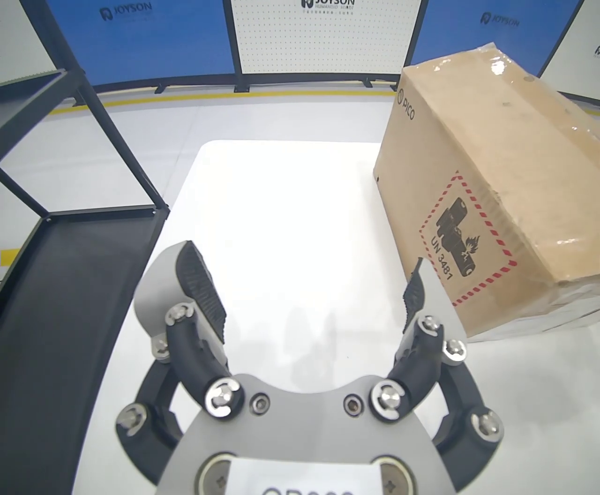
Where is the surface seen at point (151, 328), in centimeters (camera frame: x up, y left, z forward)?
(-3.0, 5.8, 8.2)

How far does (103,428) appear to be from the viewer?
19.8 centimetres

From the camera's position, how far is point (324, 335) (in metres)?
0.245

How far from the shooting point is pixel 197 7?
146.5 cm

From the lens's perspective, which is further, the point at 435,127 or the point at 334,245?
the point at 334,245

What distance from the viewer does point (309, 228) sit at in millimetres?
337

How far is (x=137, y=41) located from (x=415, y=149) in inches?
95.32

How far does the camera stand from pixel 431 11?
1.619 metres

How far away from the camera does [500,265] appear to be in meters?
0.158

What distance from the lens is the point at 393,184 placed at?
1.063 feet

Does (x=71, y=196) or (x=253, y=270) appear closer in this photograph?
(x=253, y=270)

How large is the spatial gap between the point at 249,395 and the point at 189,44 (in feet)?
8.057

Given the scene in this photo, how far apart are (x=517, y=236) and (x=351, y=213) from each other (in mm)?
227

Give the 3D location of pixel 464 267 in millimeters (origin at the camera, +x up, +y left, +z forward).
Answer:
(-17, -139, 193)

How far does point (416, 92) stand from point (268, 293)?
0.289 metres

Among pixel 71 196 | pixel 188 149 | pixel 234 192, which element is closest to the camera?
pixel 234 192

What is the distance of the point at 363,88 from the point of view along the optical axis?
2072 mm

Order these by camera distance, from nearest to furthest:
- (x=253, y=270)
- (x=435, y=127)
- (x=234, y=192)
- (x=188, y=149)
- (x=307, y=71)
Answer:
1. (x=435, y=127)
2. (x=253, y=270)
3. (x=234, y=192)
4. (x=188, y=149)
5. (x=307, y=71)

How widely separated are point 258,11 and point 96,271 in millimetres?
2106

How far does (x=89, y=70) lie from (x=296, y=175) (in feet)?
8.215

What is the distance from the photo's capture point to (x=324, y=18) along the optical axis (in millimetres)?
1639

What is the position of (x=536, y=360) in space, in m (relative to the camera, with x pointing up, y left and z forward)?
(-0.129, -0.264, 0.232)

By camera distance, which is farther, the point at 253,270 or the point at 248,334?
the point at 253,270
